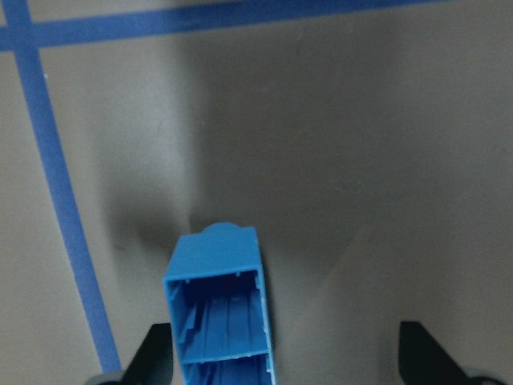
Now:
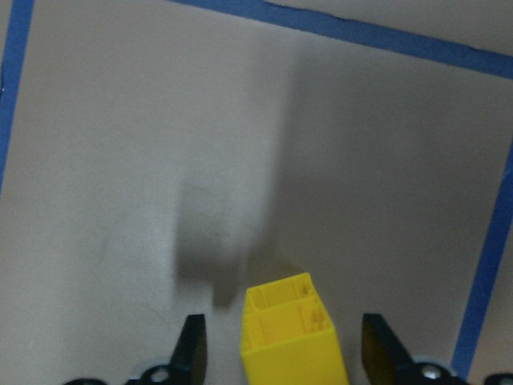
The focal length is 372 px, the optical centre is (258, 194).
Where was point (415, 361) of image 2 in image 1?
on the gripper
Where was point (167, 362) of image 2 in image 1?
on the gripper
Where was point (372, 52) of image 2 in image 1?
out of view
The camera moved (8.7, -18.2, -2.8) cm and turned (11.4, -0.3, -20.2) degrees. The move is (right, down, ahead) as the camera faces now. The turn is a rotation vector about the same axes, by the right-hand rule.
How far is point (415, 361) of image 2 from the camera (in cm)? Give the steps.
Same point in image 1: it moves with the camera, so can't triangulate
Estimated depth ≈ 11.5 cm
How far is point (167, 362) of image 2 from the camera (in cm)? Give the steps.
Same point in image 1: it moves with the camera, so can't triangulate
Estimated depth ≈ 11.7 cm
